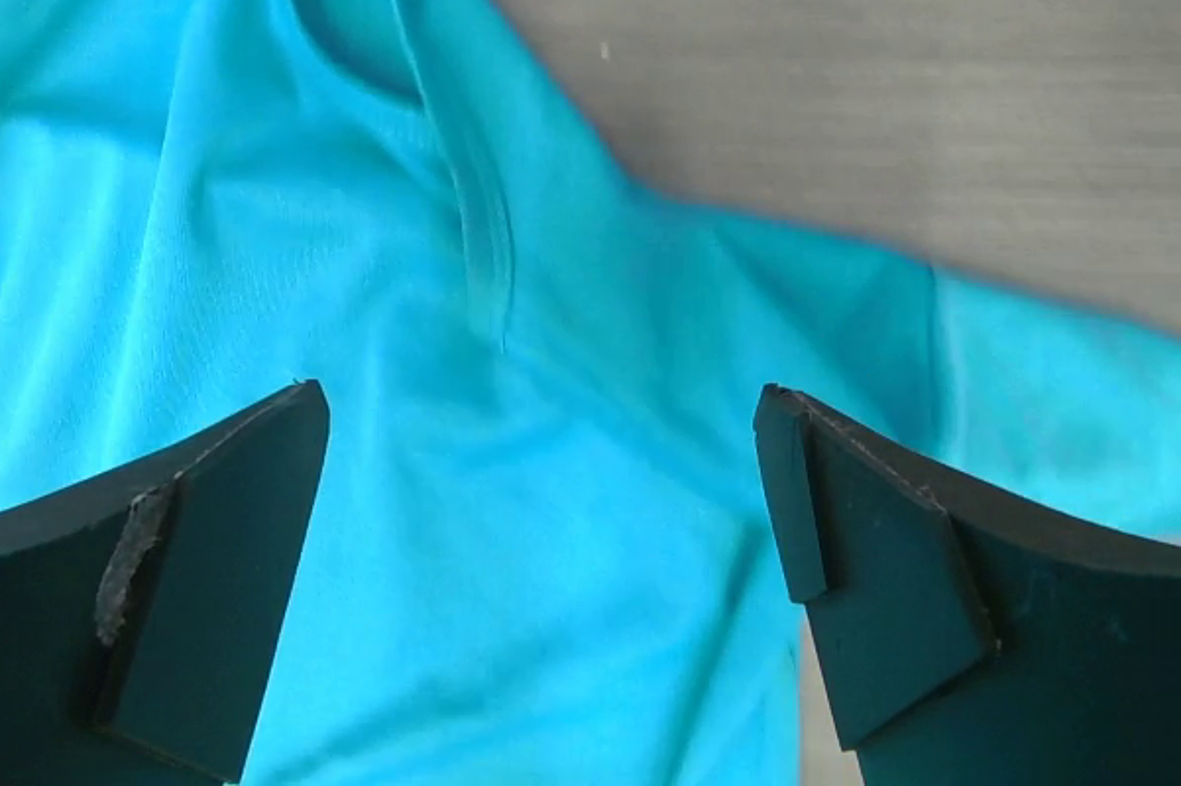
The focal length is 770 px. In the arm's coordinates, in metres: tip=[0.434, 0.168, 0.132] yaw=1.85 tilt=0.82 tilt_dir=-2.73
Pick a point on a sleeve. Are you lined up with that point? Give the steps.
Sleeve: pixel (1024, 393)
Spot straight below the gripper: (589, 349)
Offset right in the picture ≈ 0.135 m
Offset up in the picture ≈ -0.011 m
Picture right, in the arm's axes = (cos(yaw), sin(yaw)) = (cos(1.85), sin(1.85)) = (-0.276, 0.961)
Picture up, in the arm's axes = (-sin(yaw), cos(yaw)) = (-0.961, -0.276)
Move = offset right × picture right + offset up × picture up = 0.135 × (-0.276, 0.961) + (-0.011) × (-0.961, -0.276) = (-0.027, 0.133) m
New position = tip + move = (0.434, 0.168) + (-0.027, 0.133) = (0.407, 0.301) m
Length of the move = √((-0.027)² + 0.133²) = 0.136 m
Lined up (within 0.02 m)? 0.136 ≥ 0.02, so no
